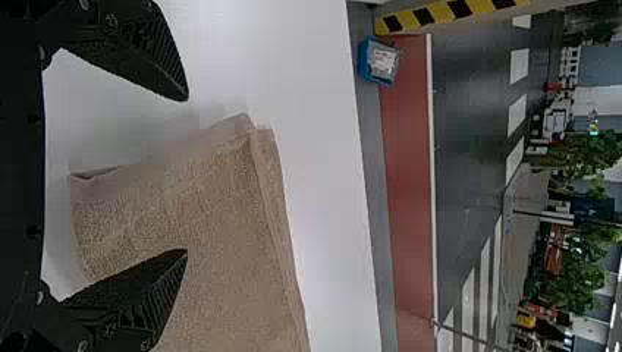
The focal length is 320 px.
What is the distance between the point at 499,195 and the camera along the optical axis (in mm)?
5531

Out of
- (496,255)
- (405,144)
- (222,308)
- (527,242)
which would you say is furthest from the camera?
(527,242)

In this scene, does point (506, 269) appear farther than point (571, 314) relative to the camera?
No

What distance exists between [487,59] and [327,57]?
15.469 feet

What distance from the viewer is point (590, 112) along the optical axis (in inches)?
380.36

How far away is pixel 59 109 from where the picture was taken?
18.8cm

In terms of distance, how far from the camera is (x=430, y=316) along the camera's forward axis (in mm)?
3222

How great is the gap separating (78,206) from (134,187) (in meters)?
0.035

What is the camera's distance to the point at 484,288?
5.099 meters

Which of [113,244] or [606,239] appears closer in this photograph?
[113,244]

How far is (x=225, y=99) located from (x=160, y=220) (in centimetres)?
11.3

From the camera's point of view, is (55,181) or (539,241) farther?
(539,241)

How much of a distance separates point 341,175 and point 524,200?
26.774 ft

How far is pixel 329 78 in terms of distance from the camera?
0.377 metres

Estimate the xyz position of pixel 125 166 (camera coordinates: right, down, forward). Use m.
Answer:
(-0.125, -0.006, 0.213)

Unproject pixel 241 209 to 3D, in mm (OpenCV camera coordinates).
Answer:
(-65, 32, 295)

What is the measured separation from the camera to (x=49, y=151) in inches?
7.36

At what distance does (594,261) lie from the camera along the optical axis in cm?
864.9

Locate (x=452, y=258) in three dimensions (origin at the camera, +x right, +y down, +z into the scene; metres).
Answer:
(1.628, 0.970, 3.643)

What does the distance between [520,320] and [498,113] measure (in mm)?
4836

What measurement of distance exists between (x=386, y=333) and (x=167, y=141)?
8.742 feet

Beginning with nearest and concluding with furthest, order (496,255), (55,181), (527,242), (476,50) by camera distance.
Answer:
(55,181) < (476,50) < (496,255) < (527,242)

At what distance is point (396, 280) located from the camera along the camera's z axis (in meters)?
2.536
